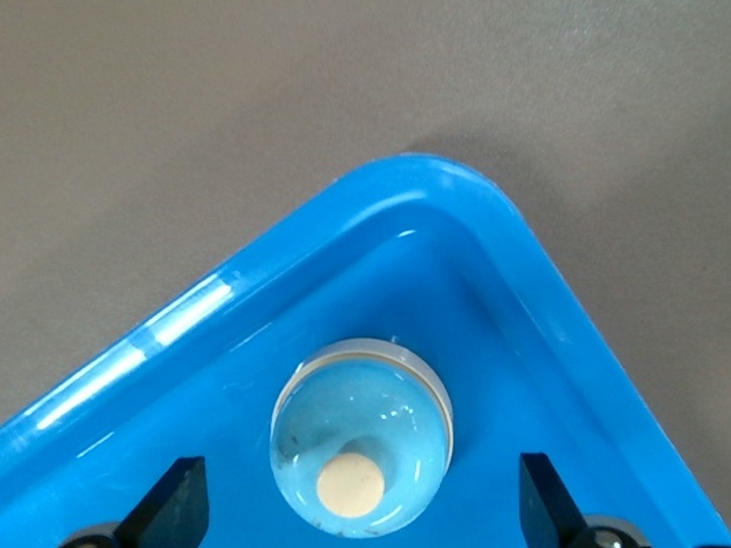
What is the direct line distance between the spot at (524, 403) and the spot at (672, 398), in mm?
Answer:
53 millimeters or so.
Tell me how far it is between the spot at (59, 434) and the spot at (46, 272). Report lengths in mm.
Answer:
About 63 millimeters apart.
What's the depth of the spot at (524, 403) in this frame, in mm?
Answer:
Around 189 millimeters.
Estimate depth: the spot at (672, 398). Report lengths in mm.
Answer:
I'd say 183 millimeters.
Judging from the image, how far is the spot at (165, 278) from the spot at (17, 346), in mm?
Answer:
Roughly 68 millimeters.
